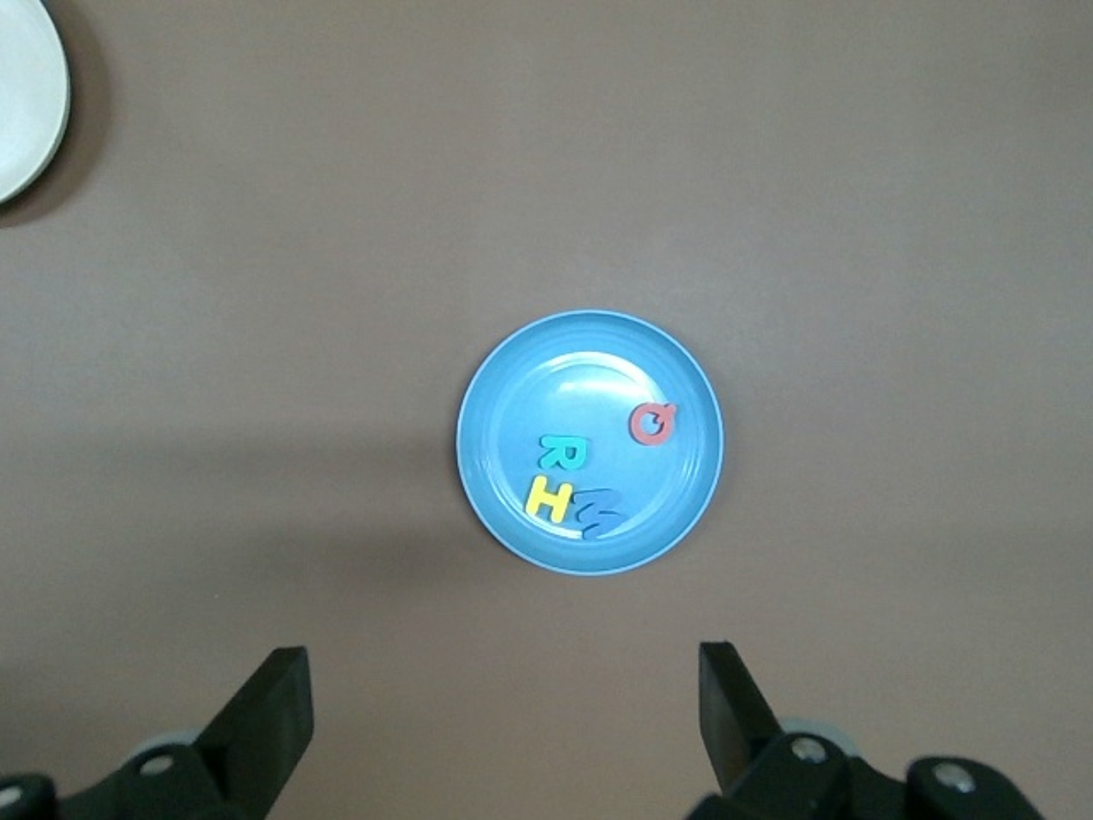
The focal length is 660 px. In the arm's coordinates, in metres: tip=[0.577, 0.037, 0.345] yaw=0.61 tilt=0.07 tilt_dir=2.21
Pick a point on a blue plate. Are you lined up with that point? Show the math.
Blue plate: at (590, 436)
Where the gripper would land: (533, 470)
Gap right in the image ≈ 0.044 m
Gap up in the image ≈ 0.026 m
Image right, in the arm's axes = (cos(yaw), sin(yaw)) = (cos(0.61), sin(0.61)) = (0.820, 0.573)
Image up, in the arm's axes = (-sin(yaw), cos(yaw)) = (-0.573, 0.820)
Move = gap right × image right + gap up × image up = 0.044 × (0.820, 0.573) + 0.026 × (-0.573, 0.820) = (0.021, 0.047) m
Goal = tip + move = (0.577, 0.037) + (0.021, 0.047) = (0.598, 0.084) m
Distance to move = √(0.021² + 0.047²) = 0.051 m
Lined up (within 0.02 m)? 0.051 ≥ 0.02, so no
